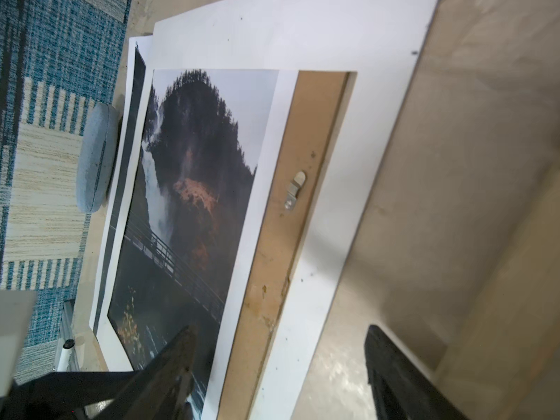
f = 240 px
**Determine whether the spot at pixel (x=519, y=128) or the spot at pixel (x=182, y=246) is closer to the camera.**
spot at pixel (x=519, y=128)

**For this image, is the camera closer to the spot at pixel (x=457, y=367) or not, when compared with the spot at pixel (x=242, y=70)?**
Yes.

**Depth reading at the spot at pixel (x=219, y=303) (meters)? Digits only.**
0.175

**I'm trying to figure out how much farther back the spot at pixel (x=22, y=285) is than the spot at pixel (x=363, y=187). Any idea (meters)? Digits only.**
0.368

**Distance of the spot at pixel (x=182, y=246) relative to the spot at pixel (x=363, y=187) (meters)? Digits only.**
0.168

